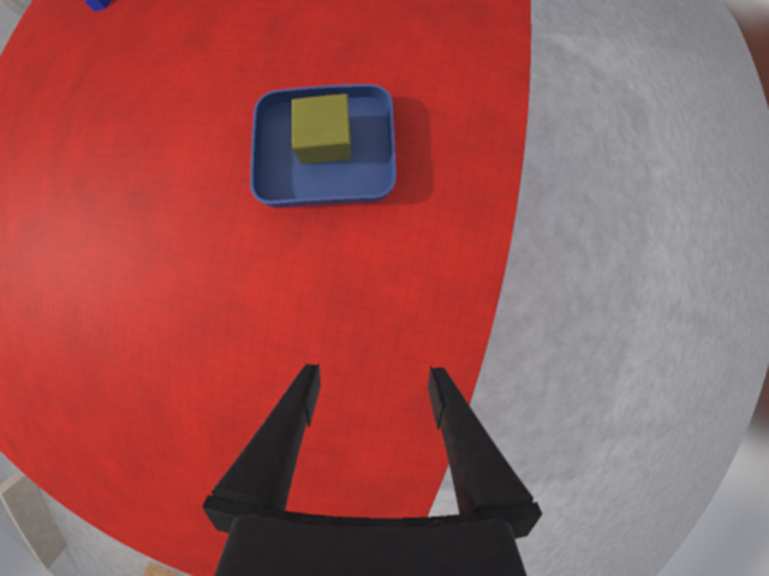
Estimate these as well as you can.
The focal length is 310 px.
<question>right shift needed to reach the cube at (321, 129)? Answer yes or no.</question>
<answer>no</answer>
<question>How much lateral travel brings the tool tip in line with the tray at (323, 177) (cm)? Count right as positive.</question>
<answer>-4.7</answer>
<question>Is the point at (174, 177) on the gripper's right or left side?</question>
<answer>left</answer>
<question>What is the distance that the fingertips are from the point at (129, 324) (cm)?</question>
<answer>29.0</answer>
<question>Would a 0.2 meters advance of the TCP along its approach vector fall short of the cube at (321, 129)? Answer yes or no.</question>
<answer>no</answer>
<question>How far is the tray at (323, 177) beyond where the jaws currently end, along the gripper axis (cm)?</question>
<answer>14.6</answer>
